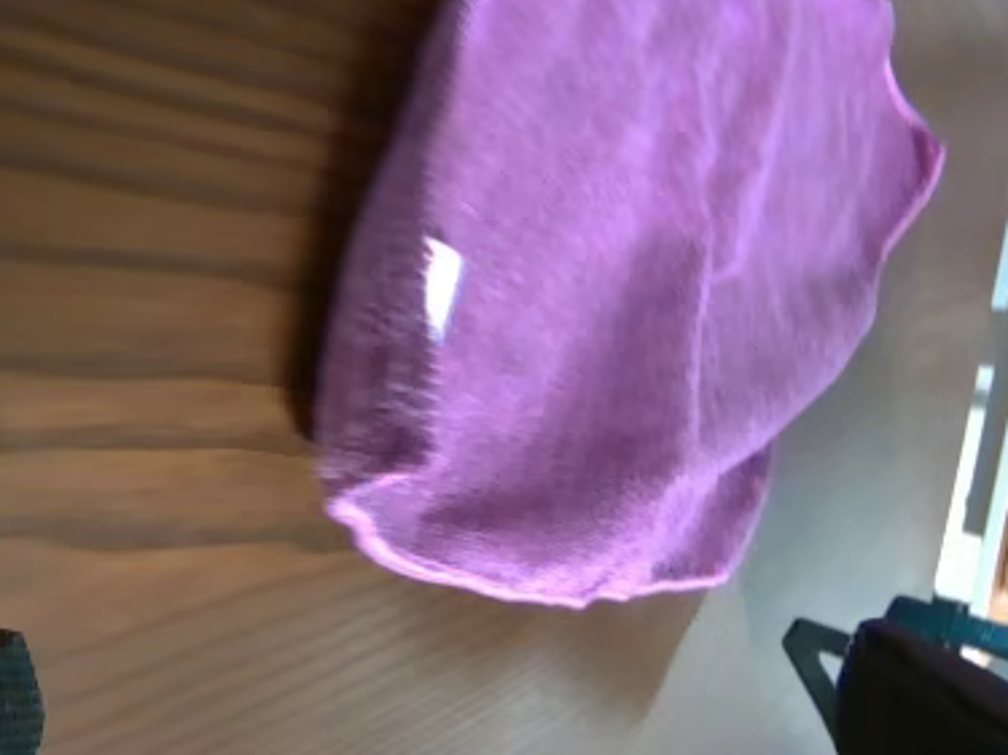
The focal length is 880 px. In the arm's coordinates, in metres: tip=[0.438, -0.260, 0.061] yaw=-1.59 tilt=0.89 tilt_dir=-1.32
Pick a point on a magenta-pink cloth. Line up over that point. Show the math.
Magenta-pink cloth: at (662, 157)
Spot straight below the gripper: (88, 501)
Gap right in the image ≈ 0.173 m
Gap up in the image ≈ 0.052 m
Image right, in the arm's axes = (cos(yaw), sin(yaw)) = (cos(-1.59), sin(-1.59)) = (-0.019, -1.000)
Image up, in the arm's axes = (-sin(yaw), cos(yaw)) = (1.000, -0.019)
Move = gap right × image right + gap up × image up = 0.173 × (-0.019, -1.000) + 0.052 × (1.000, -0.019) = (0.049, -0.174) m
Target = tip + move = (0.438, -0.260) + (0.049, -0.174) = (0.487, -0.434) m
Distance to move = √(0.049² + (-0.174)²) = 0.181 m
Lined up before moving (within 0.02 m)? 0.181 ≥ 0.02, so no
